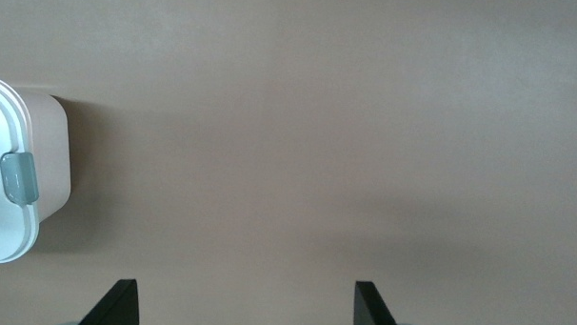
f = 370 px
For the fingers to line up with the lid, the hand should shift 0.32 metres left.
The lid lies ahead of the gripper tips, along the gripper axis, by 0.29 metres.
